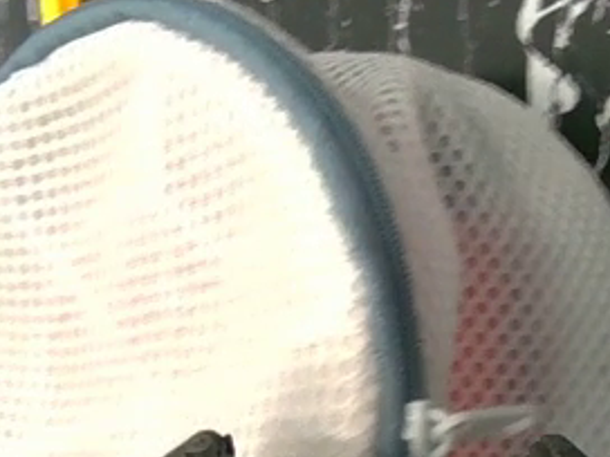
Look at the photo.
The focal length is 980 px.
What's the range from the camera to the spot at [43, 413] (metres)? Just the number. 0.230
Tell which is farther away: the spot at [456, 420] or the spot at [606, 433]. spot at [606, 433]
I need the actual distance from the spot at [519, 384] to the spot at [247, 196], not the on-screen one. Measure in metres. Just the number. 0.061
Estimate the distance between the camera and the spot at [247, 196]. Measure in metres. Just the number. 0.168
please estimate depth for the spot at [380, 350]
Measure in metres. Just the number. 0.142
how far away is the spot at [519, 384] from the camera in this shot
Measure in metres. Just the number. 0.177
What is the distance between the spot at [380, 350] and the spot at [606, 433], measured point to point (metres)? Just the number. 0.073
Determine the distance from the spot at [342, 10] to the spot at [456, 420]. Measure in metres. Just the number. 0.203
